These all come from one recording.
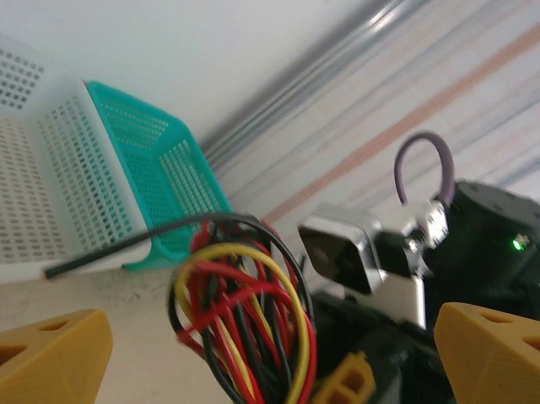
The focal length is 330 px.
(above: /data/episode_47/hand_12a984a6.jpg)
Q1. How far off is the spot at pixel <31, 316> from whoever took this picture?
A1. 36.6 centimeters

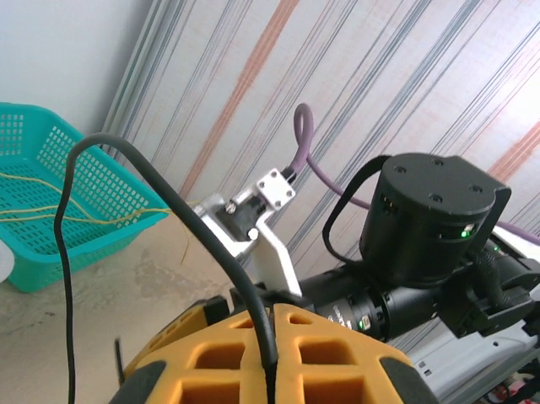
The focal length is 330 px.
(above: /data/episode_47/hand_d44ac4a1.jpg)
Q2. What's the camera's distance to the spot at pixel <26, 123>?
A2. 61.6 centimeters

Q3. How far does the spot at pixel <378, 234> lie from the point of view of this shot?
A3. 18.5 centimeters

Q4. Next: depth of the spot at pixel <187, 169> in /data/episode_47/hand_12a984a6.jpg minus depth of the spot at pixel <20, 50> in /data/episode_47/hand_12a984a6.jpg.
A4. 28.2 centimeters

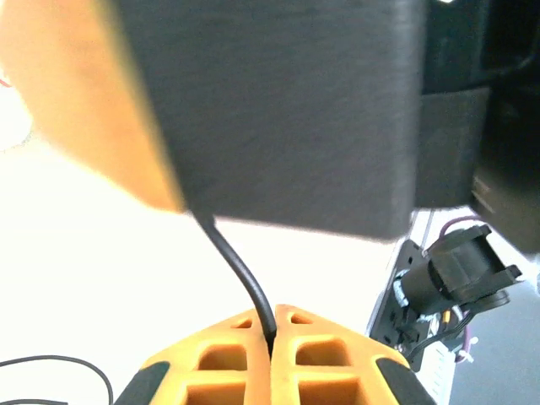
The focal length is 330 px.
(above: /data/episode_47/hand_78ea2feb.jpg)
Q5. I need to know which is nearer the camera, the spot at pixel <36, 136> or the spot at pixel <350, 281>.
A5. The spot at pixel <36, 136>

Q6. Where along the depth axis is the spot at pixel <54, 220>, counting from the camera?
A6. 31.5 centimeters

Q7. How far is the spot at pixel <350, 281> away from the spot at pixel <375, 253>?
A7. 7.9 centimeters

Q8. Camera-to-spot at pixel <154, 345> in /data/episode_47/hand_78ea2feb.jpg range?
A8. 29.2 centimeters

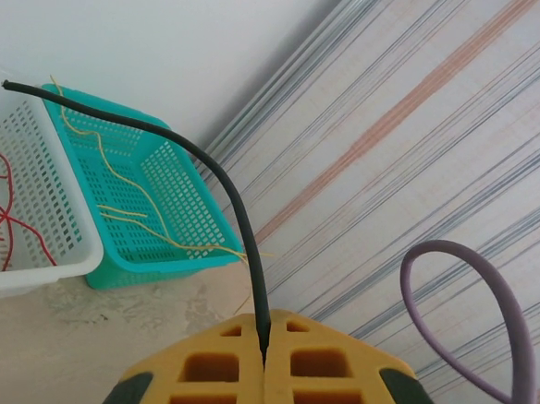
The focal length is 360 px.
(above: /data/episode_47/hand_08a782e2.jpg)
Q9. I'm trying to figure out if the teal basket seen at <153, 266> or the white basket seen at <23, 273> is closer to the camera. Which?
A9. The white basket

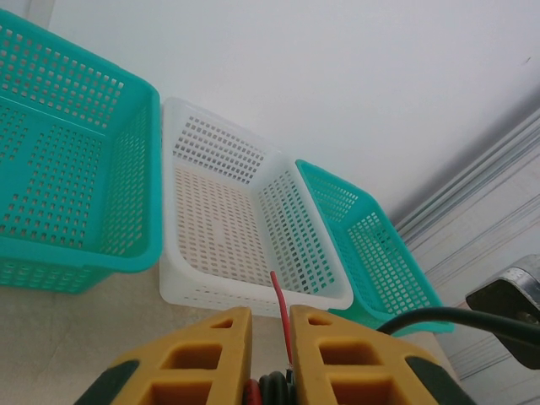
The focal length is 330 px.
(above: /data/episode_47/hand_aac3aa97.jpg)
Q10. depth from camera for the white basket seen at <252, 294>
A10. 32.8 centimeters

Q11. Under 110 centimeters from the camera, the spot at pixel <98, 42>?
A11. Yep

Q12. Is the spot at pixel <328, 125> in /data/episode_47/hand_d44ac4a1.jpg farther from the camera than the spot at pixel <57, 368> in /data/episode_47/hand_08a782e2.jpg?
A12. Yep

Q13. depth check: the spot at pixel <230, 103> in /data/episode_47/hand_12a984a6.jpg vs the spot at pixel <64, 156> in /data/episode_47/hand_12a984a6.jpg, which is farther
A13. The spot at pixel <230, 103> in /data/episode_47/hand_12a984a6.jpg

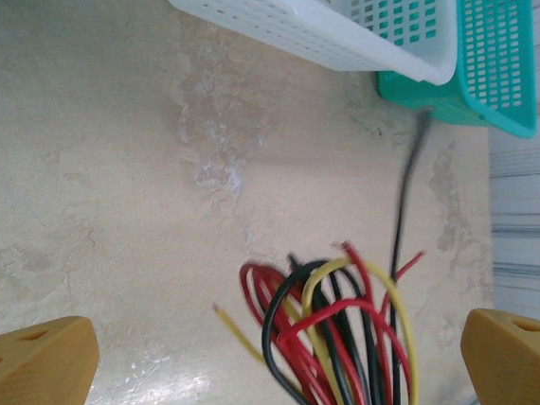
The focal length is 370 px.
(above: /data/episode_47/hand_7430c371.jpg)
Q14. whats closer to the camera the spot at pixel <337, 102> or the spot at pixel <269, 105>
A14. The spot at pixel <269, 105>

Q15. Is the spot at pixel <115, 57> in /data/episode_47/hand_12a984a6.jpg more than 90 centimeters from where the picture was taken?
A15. Nope

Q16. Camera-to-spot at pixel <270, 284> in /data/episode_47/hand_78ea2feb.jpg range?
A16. 37.9 centimeters

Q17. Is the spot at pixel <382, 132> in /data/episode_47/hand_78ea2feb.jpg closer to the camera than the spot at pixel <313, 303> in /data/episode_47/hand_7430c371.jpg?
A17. Yep

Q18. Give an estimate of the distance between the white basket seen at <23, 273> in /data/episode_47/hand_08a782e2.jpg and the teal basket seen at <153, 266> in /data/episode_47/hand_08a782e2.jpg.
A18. 14.9 centimeters

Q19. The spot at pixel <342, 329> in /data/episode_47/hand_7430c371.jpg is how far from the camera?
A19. 13.0 centimeters

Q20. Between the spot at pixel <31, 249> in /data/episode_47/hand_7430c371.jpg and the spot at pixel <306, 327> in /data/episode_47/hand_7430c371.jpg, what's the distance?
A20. 15.7 centimeters

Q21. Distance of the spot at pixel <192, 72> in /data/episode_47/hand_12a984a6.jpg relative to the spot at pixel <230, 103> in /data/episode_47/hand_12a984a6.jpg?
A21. 18.6 centimeters

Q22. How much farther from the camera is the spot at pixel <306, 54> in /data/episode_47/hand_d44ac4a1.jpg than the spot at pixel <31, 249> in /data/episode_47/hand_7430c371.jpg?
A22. 48.1 centimeters

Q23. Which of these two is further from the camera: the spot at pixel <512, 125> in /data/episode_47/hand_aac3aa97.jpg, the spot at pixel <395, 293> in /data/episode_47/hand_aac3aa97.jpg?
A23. The spot at pixel <512, 125> in /data/episode_47/hand_aac3aa97.jpg

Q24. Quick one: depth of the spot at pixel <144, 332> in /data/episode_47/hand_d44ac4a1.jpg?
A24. 48.6 centimeters

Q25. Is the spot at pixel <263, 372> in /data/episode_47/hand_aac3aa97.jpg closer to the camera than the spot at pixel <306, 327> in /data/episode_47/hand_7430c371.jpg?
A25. Nope

